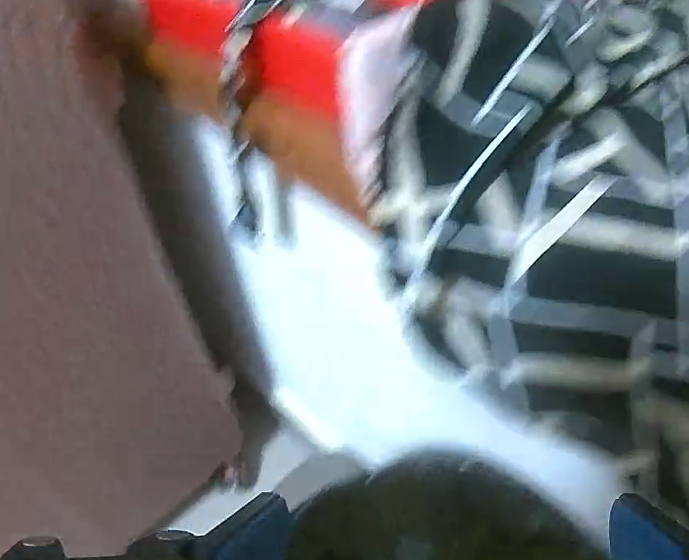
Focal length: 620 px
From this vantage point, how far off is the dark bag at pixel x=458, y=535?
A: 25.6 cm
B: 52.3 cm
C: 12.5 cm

B

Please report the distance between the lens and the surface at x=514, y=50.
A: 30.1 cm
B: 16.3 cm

A

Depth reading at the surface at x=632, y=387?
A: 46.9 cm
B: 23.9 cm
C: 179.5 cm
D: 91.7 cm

B

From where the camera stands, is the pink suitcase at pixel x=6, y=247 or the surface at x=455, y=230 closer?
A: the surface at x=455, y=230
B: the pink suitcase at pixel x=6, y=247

A

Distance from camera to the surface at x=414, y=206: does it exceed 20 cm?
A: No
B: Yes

B

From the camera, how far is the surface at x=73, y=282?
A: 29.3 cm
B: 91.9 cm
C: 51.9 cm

C

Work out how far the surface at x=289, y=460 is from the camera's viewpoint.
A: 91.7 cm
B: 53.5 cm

A

